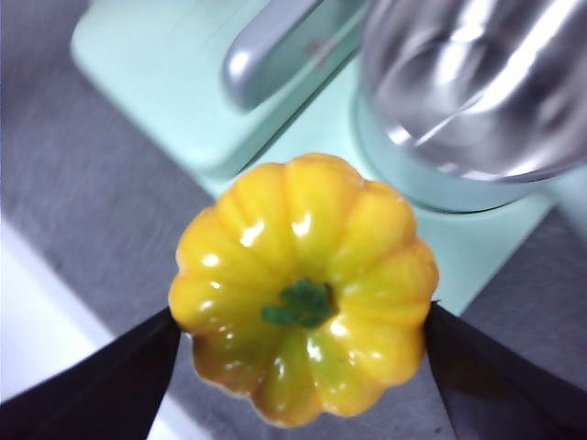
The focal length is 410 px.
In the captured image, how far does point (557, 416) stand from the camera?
68mm

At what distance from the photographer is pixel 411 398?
0.326 metres

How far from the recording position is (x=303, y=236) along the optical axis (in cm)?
10.6

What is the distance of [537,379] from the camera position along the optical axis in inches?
3.12

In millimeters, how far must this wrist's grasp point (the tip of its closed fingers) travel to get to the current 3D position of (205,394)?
259

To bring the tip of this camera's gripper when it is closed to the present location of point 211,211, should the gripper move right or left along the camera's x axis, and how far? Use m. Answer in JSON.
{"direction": "left", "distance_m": 0.026}

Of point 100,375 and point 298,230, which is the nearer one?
point 100,375

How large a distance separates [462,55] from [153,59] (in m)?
0.221

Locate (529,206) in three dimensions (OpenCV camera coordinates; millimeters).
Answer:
(160, -8, 291)

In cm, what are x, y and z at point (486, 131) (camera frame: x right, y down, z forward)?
(13.4, -6.3, 30.0)

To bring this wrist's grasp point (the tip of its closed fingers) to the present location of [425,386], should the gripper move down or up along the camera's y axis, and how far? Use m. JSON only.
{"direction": "down", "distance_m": 0.102}

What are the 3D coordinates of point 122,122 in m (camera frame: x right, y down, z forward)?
(-0.169, -0.091, 0.394)

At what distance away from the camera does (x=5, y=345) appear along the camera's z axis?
36.4 centimetres

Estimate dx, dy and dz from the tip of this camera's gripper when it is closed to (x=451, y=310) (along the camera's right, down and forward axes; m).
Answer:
(0.102, 0.033, 0.160)

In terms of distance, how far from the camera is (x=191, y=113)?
0.953 feet

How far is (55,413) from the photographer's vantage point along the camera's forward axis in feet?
0.231

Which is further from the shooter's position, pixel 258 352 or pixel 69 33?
pixel 69 33

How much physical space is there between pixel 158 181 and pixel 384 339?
319 millimetres

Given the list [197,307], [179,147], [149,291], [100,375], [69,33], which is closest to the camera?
[100,375]

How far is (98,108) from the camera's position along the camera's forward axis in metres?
0.398

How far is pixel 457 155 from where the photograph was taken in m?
0.304

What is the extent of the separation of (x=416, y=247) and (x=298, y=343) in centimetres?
4.2

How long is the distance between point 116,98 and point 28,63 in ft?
0.617

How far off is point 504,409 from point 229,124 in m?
0.247

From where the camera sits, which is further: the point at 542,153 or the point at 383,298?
the point at 542,153

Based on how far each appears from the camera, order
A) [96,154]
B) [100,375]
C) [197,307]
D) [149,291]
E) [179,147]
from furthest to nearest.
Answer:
1. [96,154]
2. [149,291]
3. [179,147]
4. [197,307]
5. [100,375]

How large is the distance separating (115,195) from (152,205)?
0.037m
